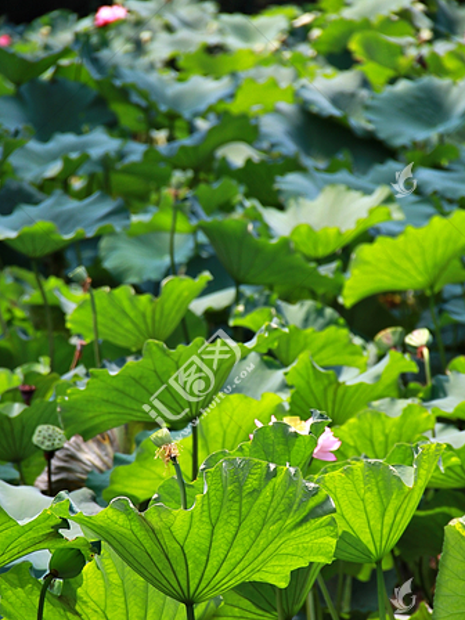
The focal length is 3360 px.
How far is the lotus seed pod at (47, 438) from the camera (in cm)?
678.7
